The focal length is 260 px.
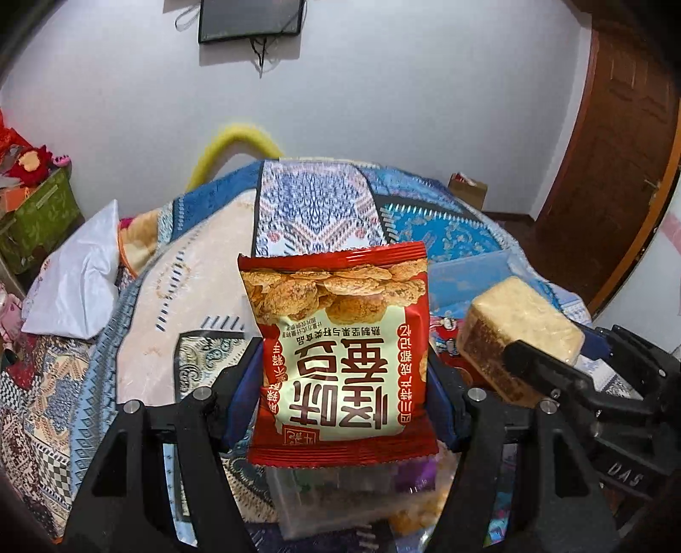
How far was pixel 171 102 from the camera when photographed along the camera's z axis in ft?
2.44

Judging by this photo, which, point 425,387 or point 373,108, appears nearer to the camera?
point 425,387

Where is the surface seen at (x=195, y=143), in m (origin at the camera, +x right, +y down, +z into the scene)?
(-0.641, -0.578, 0.914)

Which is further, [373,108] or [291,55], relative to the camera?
[373,108]

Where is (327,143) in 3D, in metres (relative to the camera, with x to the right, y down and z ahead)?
(-0.061, -0.600, 1.088)

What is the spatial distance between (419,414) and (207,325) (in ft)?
0.69

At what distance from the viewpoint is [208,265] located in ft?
0.90

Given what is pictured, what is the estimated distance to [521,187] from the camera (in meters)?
1.51

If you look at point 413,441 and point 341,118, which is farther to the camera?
point 341,118

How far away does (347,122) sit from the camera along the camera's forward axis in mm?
1036

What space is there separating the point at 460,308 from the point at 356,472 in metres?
0.20

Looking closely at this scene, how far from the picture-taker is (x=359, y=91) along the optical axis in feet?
3.07

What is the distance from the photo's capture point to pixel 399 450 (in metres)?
0.08

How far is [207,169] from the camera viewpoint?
100.1 cm

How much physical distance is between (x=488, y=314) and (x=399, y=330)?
6.7 centimetres

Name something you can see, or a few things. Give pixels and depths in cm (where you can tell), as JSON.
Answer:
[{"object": "patchwork bedspread", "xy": [311, 204], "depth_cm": 34.1}, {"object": "wooden door", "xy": [613, 149]}, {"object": "white plastic bag", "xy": [81, 276]}, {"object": "red snack bag", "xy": [341, 340], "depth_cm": 9.4}]

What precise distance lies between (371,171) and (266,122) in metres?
0.78

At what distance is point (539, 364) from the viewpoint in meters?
0.09
